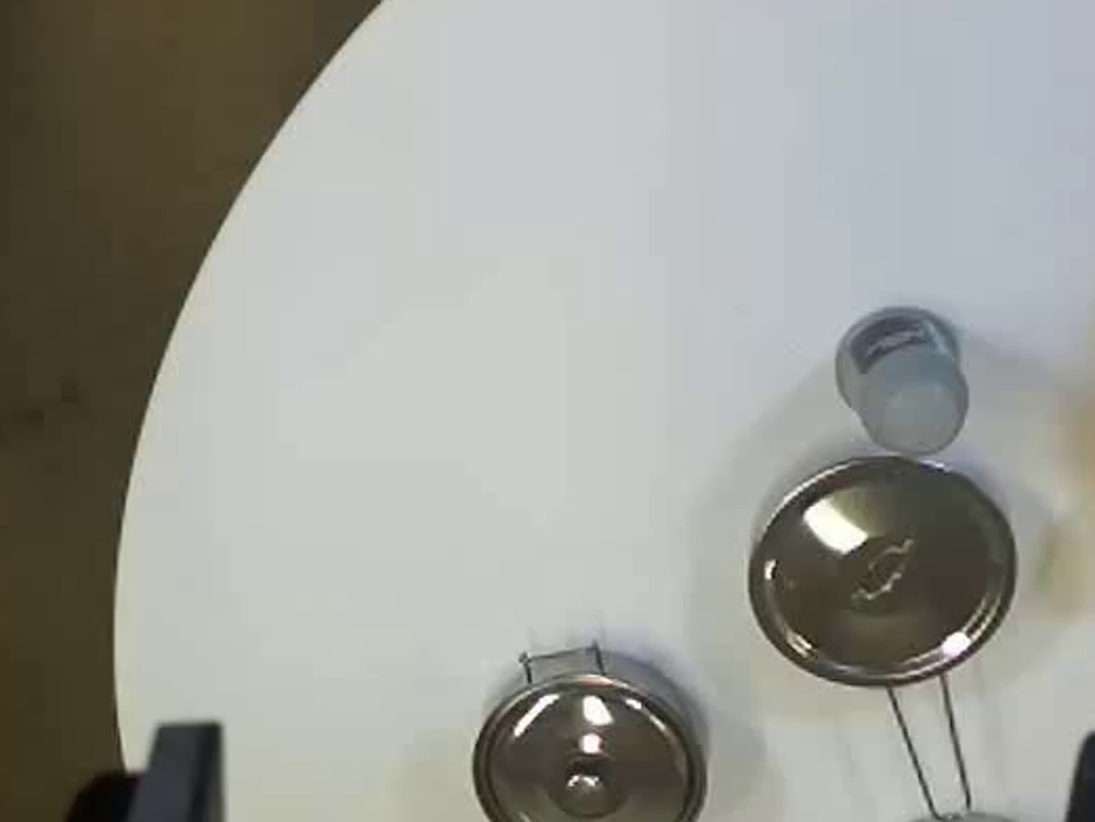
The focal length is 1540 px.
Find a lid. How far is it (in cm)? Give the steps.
Position in the image: (883, 560)
Edges: (749, 570), (1014, 570)
Apparent span = 1014 − 749 = 265 px
Actual span ≈ 9.9 cm
Distance = focal length × actual span / apparent span = 1540 × 9.9 / 265 = 57.5 cm
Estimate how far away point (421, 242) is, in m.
0.626
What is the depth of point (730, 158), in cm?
58.2
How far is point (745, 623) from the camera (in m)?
0.659
